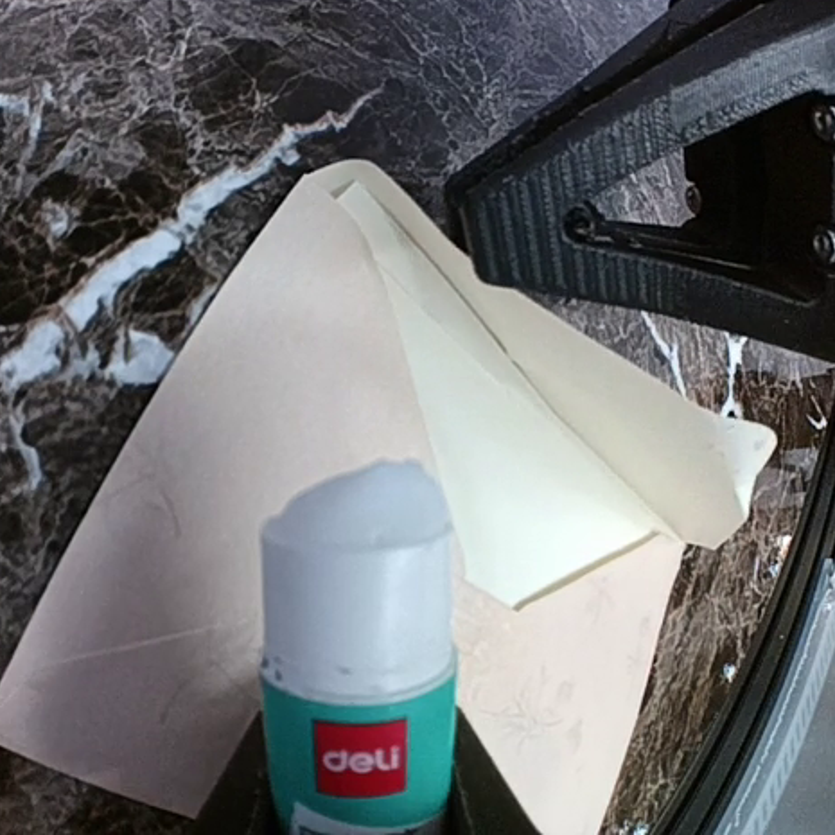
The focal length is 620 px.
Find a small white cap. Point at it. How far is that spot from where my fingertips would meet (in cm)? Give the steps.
Where the fingertips would meet: at (360, 733), depth ≈ 9.2 cm
Small white cap: at (354, 555), depth ≈ 5.7 cm
Forward = object depth − fingertip depth = 5.7 − 9.2 = -3.5 cm
Right of the fingertips ≈ -0.2 cm
Down from the fingertips ≈ -4.0 cm
Total distance = √(forward² + right² + down²) = √((-3.5)² + (-0.2)² + (-4.0)²) = 5.3 cm
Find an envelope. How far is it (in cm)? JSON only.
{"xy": [351, 349], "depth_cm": 11.7}
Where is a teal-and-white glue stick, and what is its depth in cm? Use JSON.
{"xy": [358, 659], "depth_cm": 5.7}
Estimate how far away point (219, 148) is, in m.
0.108
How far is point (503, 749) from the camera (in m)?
0.123
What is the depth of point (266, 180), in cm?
11.3
